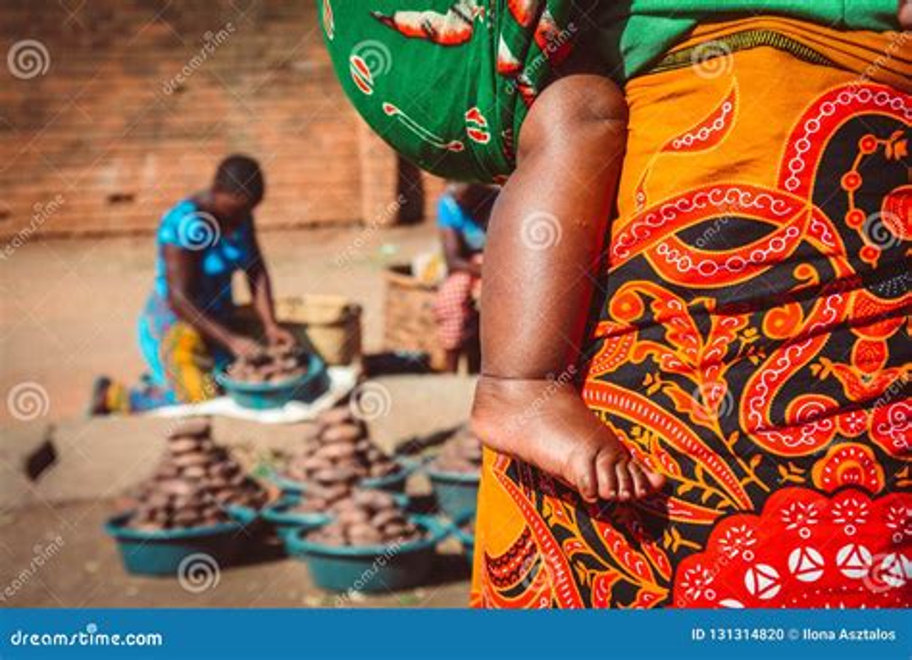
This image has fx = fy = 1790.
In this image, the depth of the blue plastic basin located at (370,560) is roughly 4.38 m.
